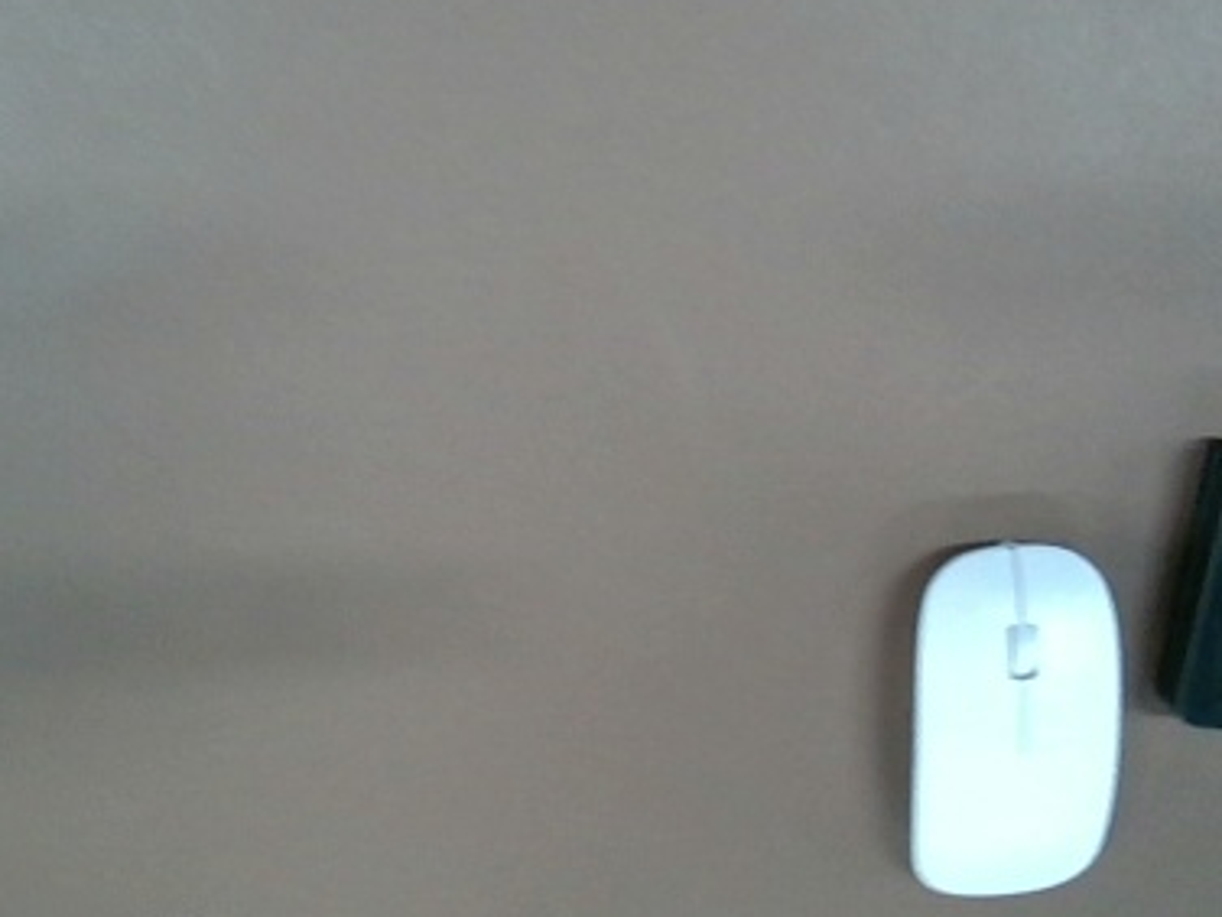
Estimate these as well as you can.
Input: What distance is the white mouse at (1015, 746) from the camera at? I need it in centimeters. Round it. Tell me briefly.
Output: The white mouse at (1015, 746) sits 36 centimeters from the camera.
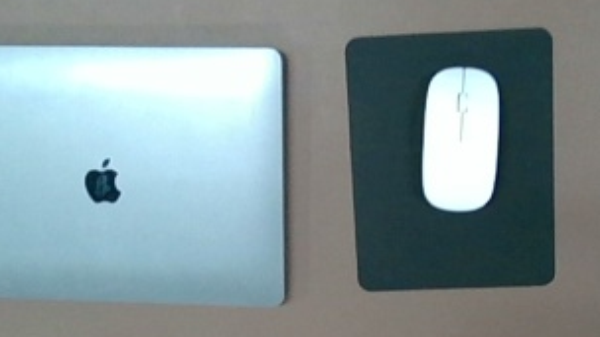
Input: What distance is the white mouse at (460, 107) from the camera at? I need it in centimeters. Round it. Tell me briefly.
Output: The white mouse at (460, 107) sits 60 centimeters from the camera.
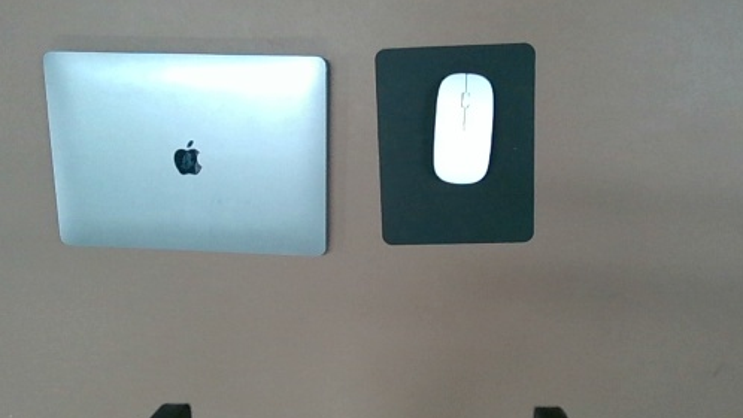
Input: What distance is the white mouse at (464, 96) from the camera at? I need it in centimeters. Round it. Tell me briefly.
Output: The white mouse at (464, 96) sits 59 centimeters from the camera.
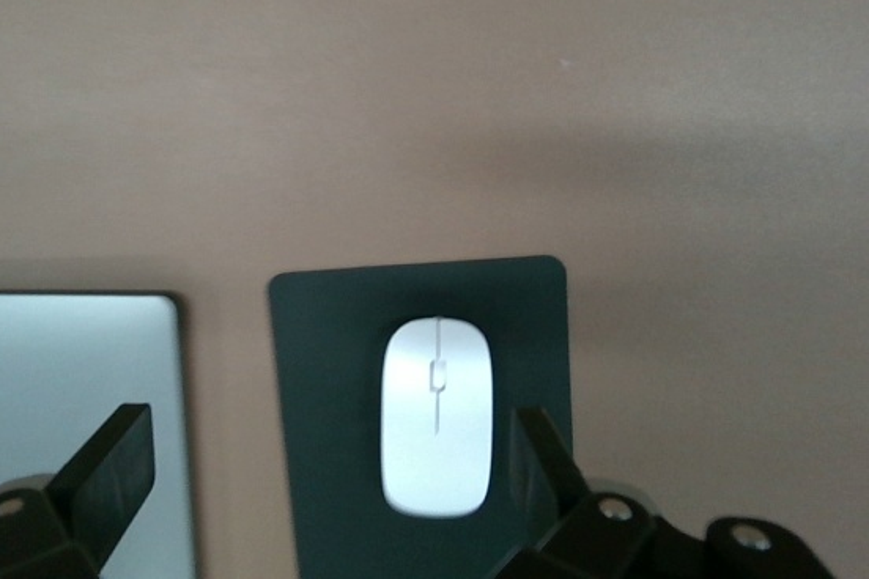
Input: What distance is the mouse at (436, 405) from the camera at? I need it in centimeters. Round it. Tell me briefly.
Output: The mouse at (436, 405) sits 32 centimeters from the camera.
